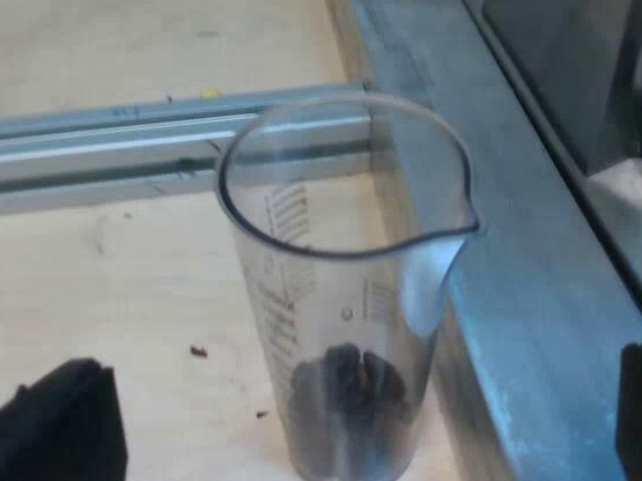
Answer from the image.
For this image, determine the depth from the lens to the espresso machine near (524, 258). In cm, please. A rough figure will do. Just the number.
21
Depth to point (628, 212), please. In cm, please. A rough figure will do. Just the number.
22
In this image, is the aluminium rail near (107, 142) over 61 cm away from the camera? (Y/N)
N.
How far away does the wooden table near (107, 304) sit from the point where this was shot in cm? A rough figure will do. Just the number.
27
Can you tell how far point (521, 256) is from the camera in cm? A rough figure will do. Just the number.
21
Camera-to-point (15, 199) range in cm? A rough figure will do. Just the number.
30
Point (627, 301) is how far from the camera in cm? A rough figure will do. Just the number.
19
